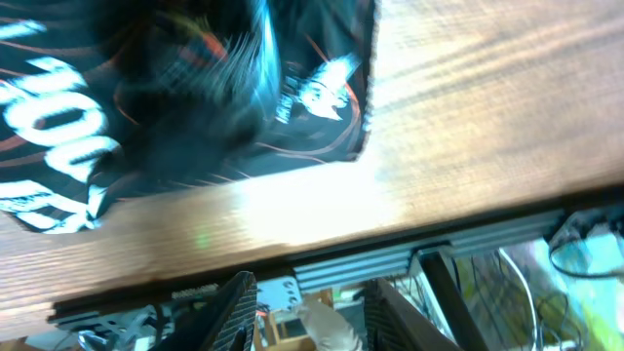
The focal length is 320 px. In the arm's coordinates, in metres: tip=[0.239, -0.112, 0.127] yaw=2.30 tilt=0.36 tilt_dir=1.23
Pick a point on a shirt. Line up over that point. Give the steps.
Shirt: at (175, 107)
Where the gripper would land: (276, 93)
Offset right in the image ≈ -0.056 m
Offset up in the image ≈ -0.005 m
Image right, in the arm's axes = (cos(yaw), sin(yaw)) = (cos(2.30), sin(2.30)) = (-0.666, 0.746)
Image up, in the arm's axes = (-sin(yaw), cos(yaw)) = (-0.746, -0.666)
Move = offset right · image right + offset up · image up = -0.056 · (-0.666, 0.746) + (-0.005) · (-0.746, -0.666) = (0.041, -0.038) m
Goal = tip + move = (0.239, -0.112) + (0.041, -0.038) = (0.280, -0.150) m
Length of the move = √(0.041² + (-0.038)²) = 0.056 m
Lined up before moving (within 0.02 m)? 0.056 ≥ 0.02, so no
